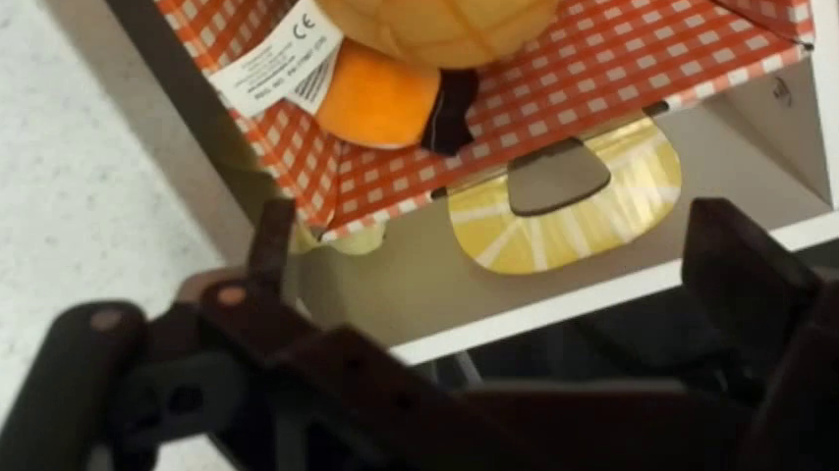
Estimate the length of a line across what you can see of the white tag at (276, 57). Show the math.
Physical size ≈ 1.8 cm
Opposite edges: (262, 41), (298, 83)
Apparent size = √((298 - 262)² + (83 - 41)²) = 55 px
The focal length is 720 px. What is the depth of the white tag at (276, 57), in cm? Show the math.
Depth = focal length · physical size / apparent size = 720 · 1.8 / 55 = 23.6 cm
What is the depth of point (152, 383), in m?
0.109
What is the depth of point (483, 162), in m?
0.251
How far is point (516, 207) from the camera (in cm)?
25.2
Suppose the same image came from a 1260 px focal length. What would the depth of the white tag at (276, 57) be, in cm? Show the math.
Depth = focal length · physical size / apparent size = 1260 · 1.8 / 55 = 41.2 cm
